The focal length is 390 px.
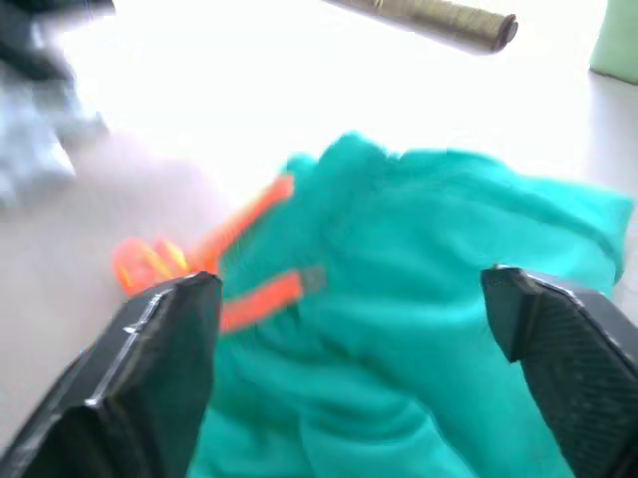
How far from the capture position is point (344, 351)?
0.423 ft

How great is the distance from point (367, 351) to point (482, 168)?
0.327ft

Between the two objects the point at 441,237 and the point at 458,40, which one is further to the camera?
the point at 458,40

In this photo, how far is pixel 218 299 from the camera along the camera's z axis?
95 mm

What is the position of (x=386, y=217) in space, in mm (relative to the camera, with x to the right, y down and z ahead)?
(27, -9, 160)

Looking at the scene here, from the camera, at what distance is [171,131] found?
29.0 centimetres

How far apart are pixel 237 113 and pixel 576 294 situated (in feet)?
0.918

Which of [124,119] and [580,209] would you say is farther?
[124,119]

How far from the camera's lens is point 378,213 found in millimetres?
161

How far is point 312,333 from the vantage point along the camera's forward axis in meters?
0.133

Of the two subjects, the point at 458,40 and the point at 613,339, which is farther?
the point at 458,40

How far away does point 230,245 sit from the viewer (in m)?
0.163

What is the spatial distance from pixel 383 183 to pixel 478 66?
0.249 meters

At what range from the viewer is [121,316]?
69mm

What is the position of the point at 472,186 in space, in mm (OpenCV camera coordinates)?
(64, -22, 165)

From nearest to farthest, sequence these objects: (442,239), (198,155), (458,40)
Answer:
1. (442,239)
2. (198,155)
3. (458,40)

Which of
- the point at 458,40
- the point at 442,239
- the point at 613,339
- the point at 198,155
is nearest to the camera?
the point at 613,339

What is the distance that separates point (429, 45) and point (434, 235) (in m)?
0.305

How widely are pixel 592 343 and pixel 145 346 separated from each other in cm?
7.3

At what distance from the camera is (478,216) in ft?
0.532

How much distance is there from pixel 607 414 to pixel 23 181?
0.316 m

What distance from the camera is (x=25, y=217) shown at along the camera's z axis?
0.764ft

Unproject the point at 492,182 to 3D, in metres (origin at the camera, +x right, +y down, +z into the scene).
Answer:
(0.075, -0.024, 0.168)
